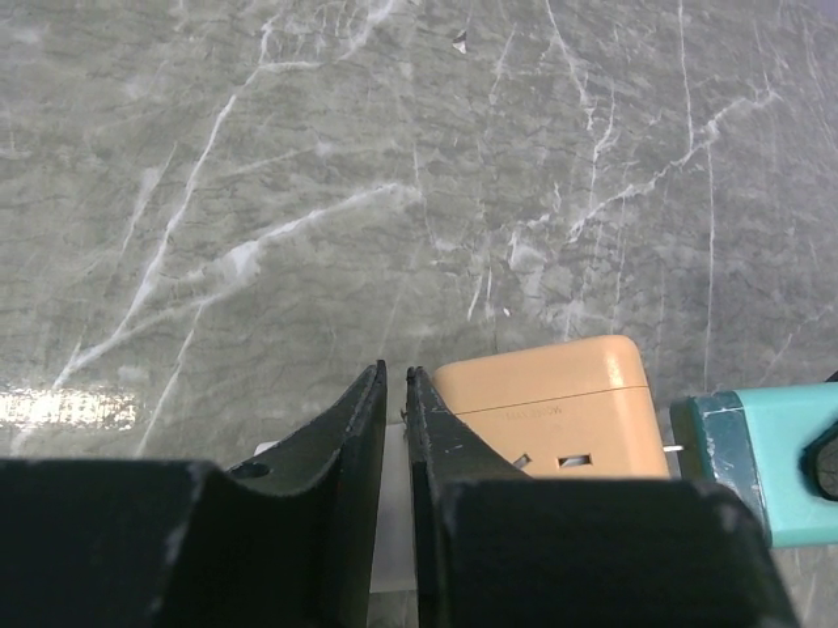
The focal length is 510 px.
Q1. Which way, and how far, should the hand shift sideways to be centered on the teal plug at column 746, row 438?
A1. About 9.5 cm to the right.

